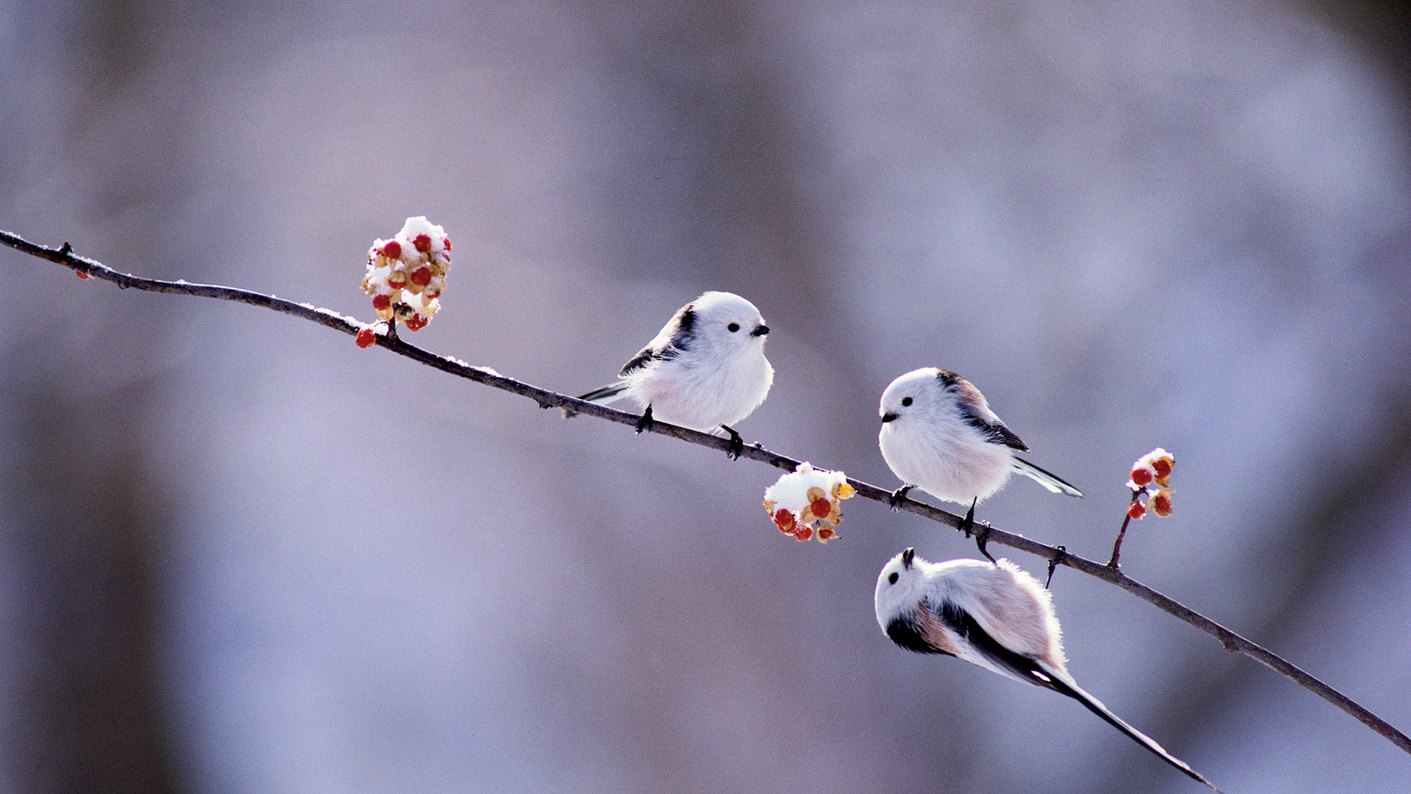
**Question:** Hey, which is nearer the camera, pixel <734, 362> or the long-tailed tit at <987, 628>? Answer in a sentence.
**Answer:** For pixel <734, 362> versus the long-tailed tit at <987, 628>, closer to the camera is the long-tailed tit at <987, 628>.

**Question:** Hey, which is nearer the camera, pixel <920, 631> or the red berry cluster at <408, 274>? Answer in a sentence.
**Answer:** For pixel <920, 631> versus the red berry cluster at <408, 274>, closer to the camera is the red berry cluster at <408, 274>.

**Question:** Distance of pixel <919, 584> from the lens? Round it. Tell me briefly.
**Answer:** The depth of pixel <919, 584> is 42 centimeters.

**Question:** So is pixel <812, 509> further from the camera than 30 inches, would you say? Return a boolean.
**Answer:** false

